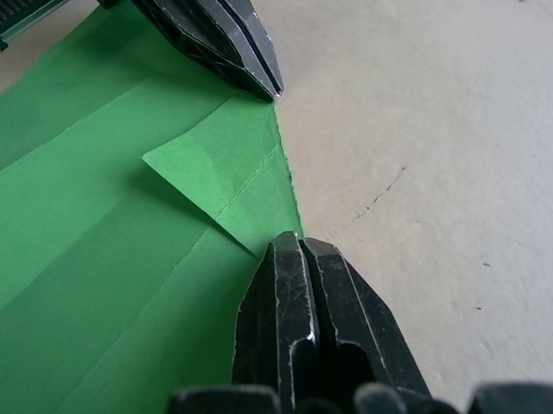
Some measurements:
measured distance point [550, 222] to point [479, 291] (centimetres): 3.7
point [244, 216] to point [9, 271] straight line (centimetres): 7.4
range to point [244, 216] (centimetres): 10.9
